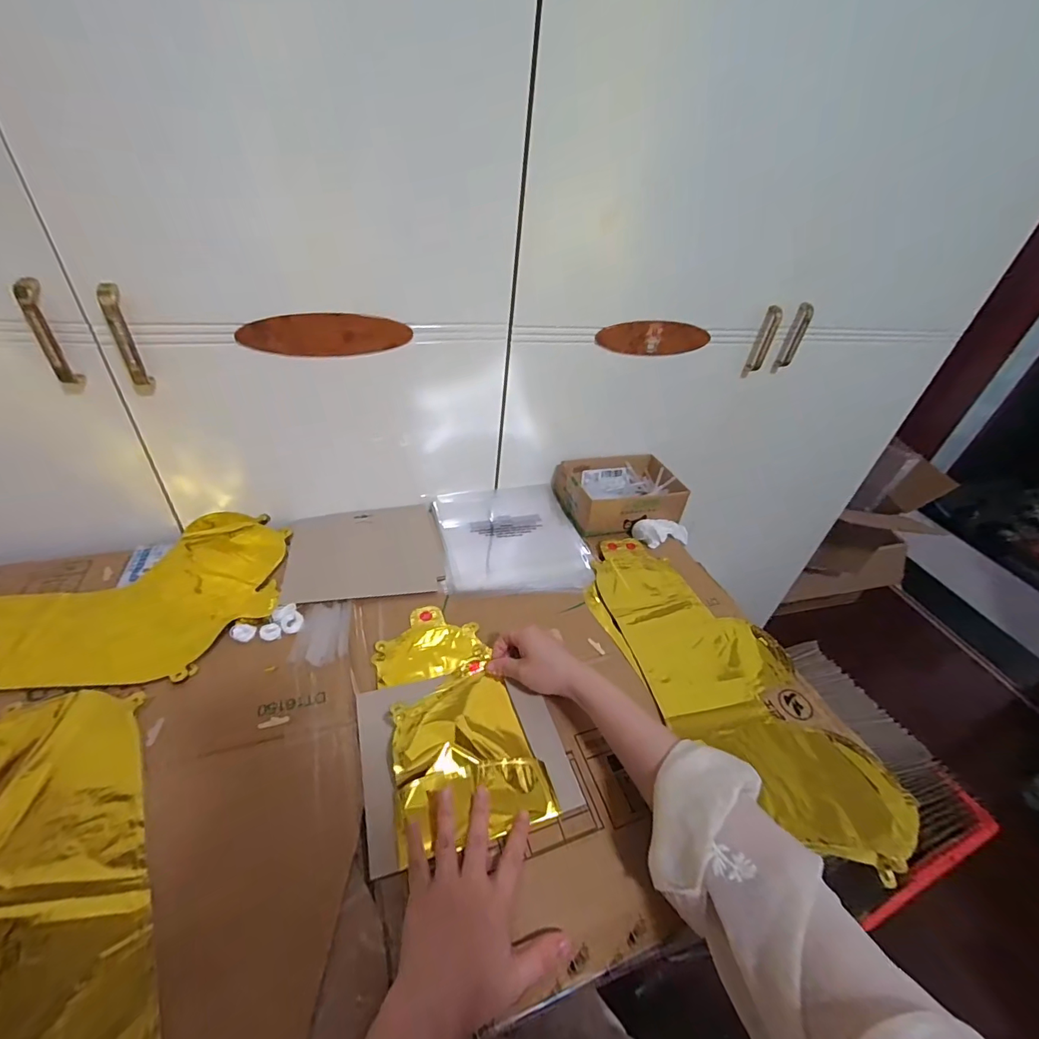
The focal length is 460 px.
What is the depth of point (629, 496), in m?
0.76
